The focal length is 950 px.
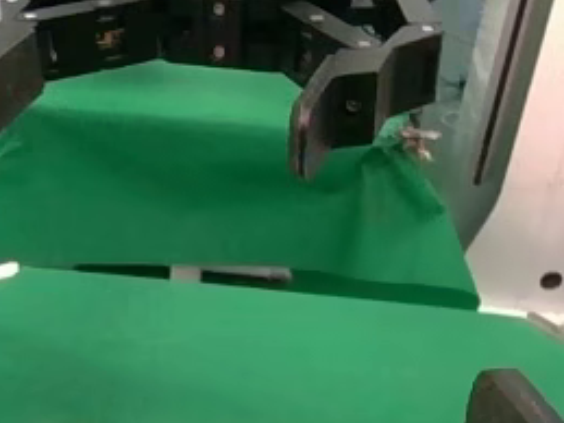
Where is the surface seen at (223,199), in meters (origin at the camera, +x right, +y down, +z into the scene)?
(-0.086, -0.015, 1.353)

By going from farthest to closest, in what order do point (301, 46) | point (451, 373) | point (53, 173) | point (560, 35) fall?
1. point (560, 35)
2. point (53, 173)
3. point (451, 373)
4. point (301, 46)

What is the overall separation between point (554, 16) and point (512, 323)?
1.14 m

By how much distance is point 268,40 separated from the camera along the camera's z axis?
0.34 meters

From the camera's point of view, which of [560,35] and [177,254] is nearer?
[177,254]

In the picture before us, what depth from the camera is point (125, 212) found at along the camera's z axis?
1.35 meters

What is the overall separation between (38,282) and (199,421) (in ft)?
0.77

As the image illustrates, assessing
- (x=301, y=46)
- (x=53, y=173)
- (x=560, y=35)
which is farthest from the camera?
(x=560, y=35)

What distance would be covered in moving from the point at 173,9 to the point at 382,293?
1.11 m

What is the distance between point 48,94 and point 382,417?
75.2 centimetres

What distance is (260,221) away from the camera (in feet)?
4.50

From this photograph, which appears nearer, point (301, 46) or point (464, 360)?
point (301, 46)

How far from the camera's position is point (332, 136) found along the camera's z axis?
28.3cm

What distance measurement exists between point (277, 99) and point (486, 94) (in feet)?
2.33

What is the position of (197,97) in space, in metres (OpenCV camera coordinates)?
(-0.125, -0.159, 1.374)

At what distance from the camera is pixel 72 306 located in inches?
32.90

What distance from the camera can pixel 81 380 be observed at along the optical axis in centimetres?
74.1

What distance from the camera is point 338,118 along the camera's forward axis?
28.4 centimetres

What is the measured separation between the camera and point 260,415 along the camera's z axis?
0.74m

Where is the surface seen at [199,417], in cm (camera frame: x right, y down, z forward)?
(-6.4, 15.9, 72.6)

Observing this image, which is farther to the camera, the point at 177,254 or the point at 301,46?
the point at 177,254

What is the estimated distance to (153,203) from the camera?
134.5 centimetres

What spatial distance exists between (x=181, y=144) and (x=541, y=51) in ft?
3.00
